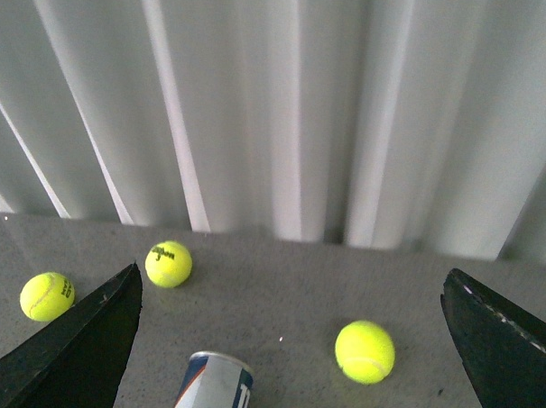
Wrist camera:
Going by the hand-eye camera, the hand must shift toward the can down.
Horizontally, the can is offset from the gripper to the left.
